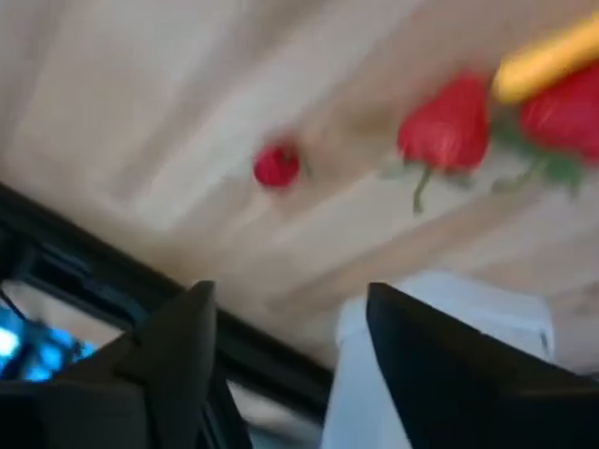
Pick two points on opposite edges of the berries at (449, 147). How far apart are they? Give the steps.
Real span ~ 3.0 cm
Endpoints: (418, 108), (469, 171)
Span in the image = sqrt((469 - 418)**2 + (171 - 108)**2) = 81 px
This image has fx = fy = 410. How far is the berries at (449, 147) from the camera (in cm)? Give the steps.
Depth = focal length * real span / span in the image = 410 * 3.0 / 81 = 15.2 cm
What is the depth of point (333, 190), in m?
0.202
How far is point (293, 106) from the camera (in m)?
0.170
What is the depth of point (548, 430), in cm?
5.0
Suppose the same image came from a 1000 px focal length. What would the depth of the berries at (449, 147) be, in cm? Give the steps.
Depth = focal length * real span / span in the image = 1000 * 3.0 / 81 = 37.0 cm
